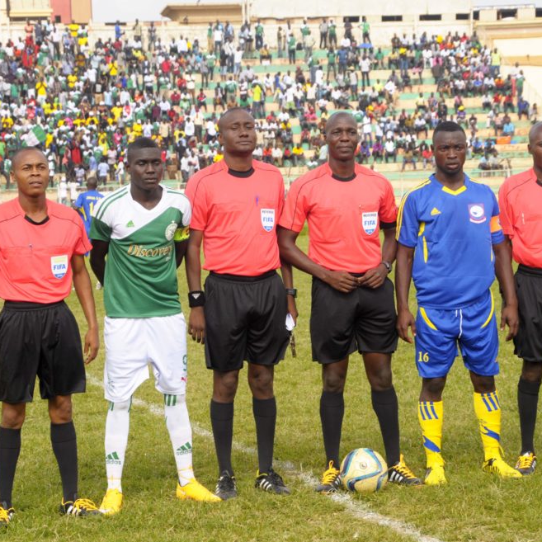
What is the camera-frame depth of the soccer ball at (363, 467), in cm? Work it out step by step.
Opposite edges: (340, 470), (387, 470)
Real size across the line of sight ≈ 31.1 cm
Size in the image = 387 − 340 = 47 px
Focal length ≈ 990 px
Depth = focal length × real size / size in the image = 990 × 31.1 / 47 = 655.1 cm
